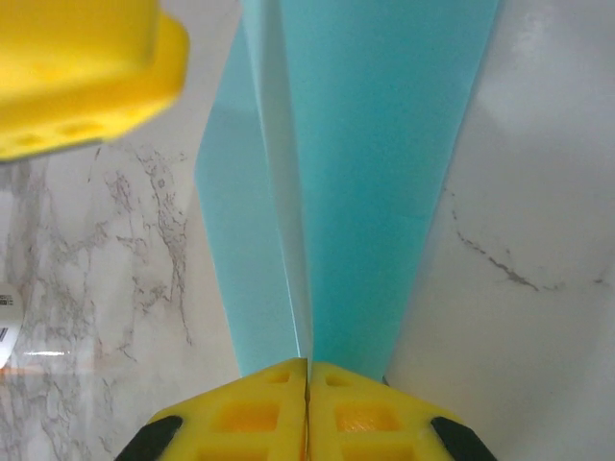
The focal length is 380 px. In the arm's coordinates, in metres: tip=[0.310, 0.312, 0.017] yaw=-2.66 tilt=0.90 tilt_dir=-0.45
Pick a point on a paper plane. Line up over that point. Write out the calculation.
Paper plane: pixel (375, 193)
Where the gripper would land: (325, 377)
Offset right in the image: about 0.018 m
Offset up in the image: about 0.046 m
Image right, in the arm's axes = (cos(yaw), sin(yaw)) = (cos(-2.66), sin(-2.66)) = (-0.886, -0.463)
Image up, in the arm's axes = (-sin(yaw), cos(yaw)) = (0.463, -0.886)
Move = offset right * image right + offset up * image up = 0.018 * (-0.886, -0.463) + 0.046 * (0.463, -0.886) = (0.005, -0.049) m
Goal = tip + move = (0.310, 0.312) + (0.005, -0.049) = (0.315, 0.263) m
Length of the move = sqrt(0.005^2 + (-0.049)^2) = 0.049 m
Lined up before the move (within 0.02 m)? 0.049 >= 0.02, so no
